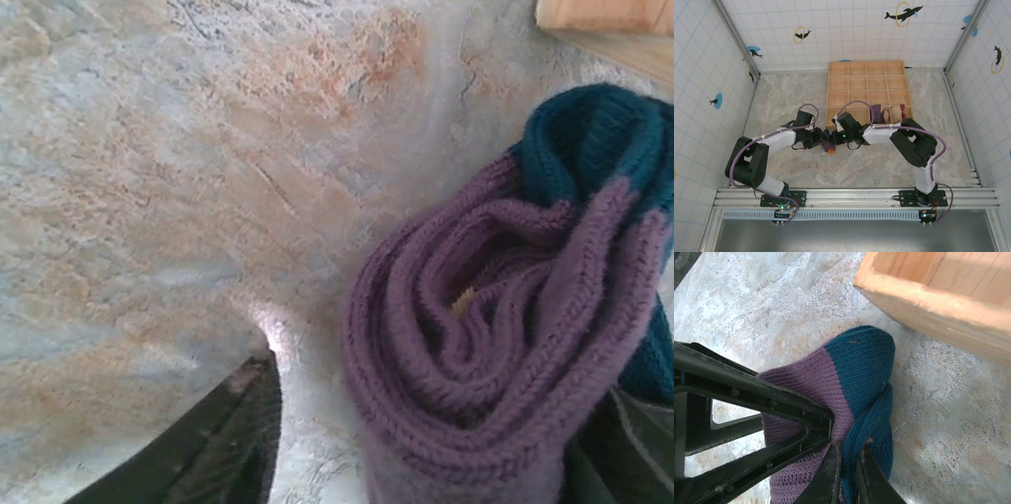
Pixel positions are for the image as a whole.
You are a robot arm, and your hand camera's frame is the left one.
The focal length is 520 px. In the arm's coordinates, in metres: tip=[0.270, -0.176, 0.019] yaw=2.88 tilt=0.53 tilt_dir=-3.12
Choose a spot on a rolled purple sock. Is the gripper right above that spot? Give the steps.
Rolled purple sock: pixel (498, 327)
Spot straight below the gripper: (410, 377)
Offset right in the image ≈ 0.005 m
Offset up in the image ≈ 0.019 m
Image right, in the arm's axes = (cos(yaw), sin(yaw)) = (cos(2.88), sin(2.88)) = (-0.966, 0.259)
Image up, in the arm's axes = (-sin(yaw), cos(yaw)) = (-0.259, -0.966)
Move = offset right × image right + offset up × image up = 0.005 × (-0.966, 0.259) + 0.019 × (-0.259, -0.966) = (-0.010, -0.017) m
Target = tip + move = (0.270, -0.176) + (-0.010, -0.017) = (0.260, -0.193) m
Distance to move = √((-0.010)² + (-0.017)²) = 0.01972 m
Lined up (within 0.02 m)? 0.01972 < 0.02, so yes
